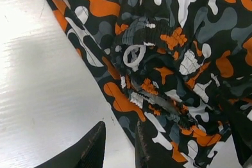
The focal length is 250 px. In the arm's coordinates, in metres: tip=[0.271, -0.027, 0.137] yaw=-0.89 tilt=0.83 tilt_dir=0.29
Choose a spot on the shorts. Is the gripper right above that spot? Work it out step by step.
Shorts: pixel (200, 24)
Where the gripper would land: (78, 98)
Offset right in the image ≈ 0.111 m
Offset up in the image ≈ 0.075 m
Image right, in the arm's axes = (cos(yaw), sin(yaw)) = (cos(-0.89), sin(-0.89)) = (0.629, -0.777)
Image up, in the arm's axes = (-sin(yaw), cos(yaw)) = (0.777, 0.629)
Move = offset right × image right + offset up × image up = 0.111 × (0.629, -0.777) + 0.075 × (0.777, 0.629) = (0.128, -0.039) m
Goal = tip + move = (0.271, -0.027) + (0.128, -0.039) = (0.399, -0.066) m
Length of the move = √(0.128² + (-0.039)²) = 0.134 m
Lined up (within 0.02 m)? 0.134 ≥ 0.02, so no
